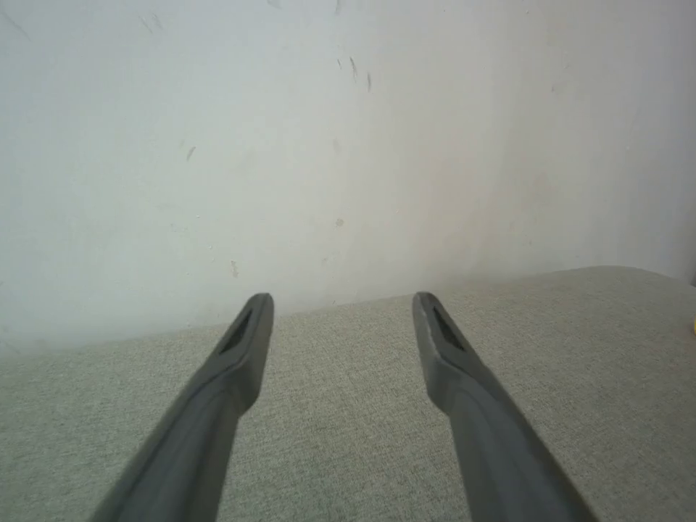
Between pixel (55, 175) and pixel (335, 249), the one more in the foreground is pixel (55, 175).
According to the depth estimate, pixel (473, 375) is 0.075 meters from the camera.
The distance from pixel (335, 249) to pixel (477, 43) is 0.284 meters.
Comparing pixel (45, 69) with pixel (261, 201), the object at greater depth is pixel (261, 201).
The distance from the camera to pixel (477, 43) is 0.387 meters.
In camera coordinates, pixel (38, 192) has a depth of 0.320 meters.
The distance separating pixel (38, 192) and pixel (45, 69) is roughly 0.107 meters.
